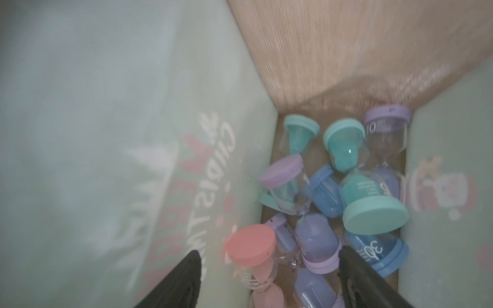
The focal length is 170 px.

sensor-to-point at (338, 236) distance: 0.166 m.
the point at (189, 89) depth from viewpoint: 0.094 m.
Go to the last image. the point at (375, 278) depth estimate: 0.067 m.
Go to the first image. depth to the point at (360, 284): 0.070 m.
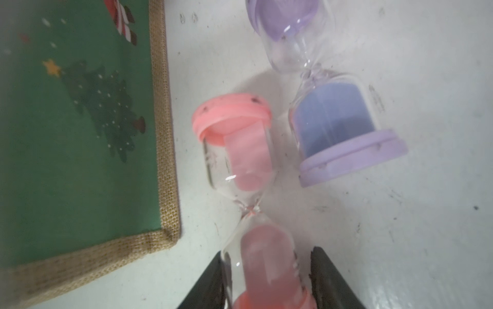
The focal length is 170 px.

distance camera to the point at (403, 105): 0.093 m.
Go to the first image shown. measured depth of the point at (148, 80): 0.070 m.
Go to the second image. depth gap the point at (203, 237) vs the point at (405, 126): 0.024 m.
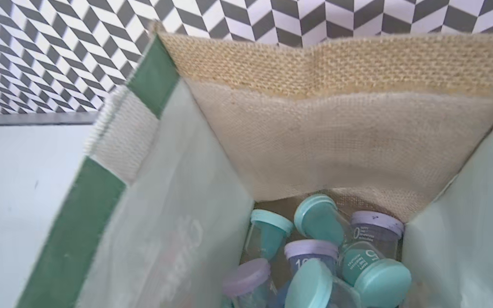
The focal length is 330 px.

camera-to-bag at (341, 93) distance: 0.173 m.
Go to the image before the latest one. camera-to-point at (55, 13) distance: 0.089 m.
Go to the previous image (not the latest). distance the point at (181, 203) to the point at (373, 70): 0.146 m.
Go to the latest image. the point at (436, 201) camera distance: 0.261 m.
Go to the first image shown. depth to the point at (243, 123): 0.155 m.
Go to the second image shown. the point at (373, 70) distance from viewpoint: 0.100 m.
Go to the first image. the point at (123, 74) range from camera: 0.062 m.
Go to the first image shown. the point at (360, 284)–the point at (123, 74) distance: 0.118 m.
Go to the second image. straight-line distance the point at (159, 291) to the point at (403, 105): 0.186 m.
